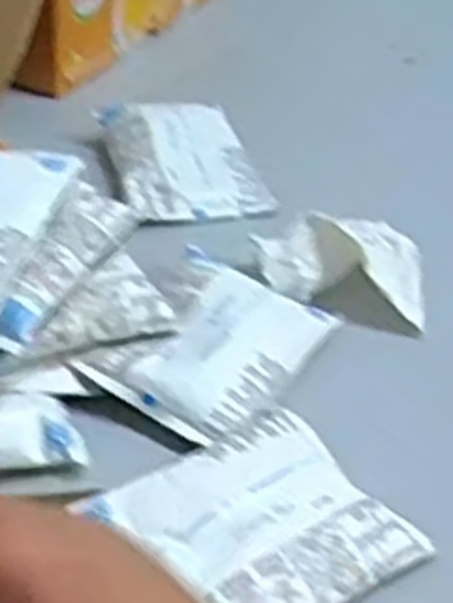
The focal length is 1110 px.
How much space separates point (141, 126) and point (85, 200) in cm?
18.5

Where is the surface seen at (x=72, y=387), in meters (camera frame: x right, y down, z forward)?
(-0.076, 0.042, 0.552)

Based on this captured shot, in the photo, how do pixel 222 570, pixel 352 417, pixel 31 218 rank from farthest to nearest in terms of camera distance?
1. pixel 352 417
2. pixel 31 218
3. pixel 222 570

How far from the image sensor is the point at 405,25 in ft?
4.390

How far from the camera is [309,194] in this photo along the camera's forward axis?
1.631m

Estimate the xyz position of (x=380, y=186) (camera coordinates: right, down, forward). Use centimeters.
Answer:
(22.0, -16.4, 158.1)

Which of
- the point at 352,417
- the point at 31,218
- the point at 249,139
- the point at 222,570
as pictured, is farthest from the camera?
the point at 352,417

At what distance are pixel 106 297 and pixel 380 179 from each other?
1.066 metres

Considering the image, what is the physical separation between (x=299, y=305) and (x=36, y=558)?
12.66 inches

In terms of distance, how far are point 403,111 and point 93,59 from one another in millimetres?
693

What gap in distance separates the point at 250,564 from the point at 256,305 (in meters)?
0.166

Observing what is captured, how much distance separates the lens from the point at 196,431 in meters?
0.540

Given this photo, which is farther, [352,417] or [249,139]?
[352,417]

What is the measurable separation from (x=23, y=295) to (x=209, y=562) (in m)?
0.146

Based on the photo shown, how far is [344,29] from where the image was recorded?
1395 millimetres

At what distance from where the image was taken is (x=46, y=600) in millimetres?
303

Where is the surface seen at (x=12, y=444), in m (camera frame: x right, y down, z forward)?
(-0.099, 0.065, 0.517)

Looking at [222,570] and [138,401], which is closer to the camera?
[222,570]

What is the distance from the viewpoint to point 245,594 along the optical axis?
0.456 metres

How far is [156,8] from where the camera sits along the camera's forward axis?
93.5cm

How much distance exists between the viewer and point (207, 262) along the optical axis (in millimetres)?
630

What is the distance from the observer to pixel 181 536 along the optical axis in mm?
474
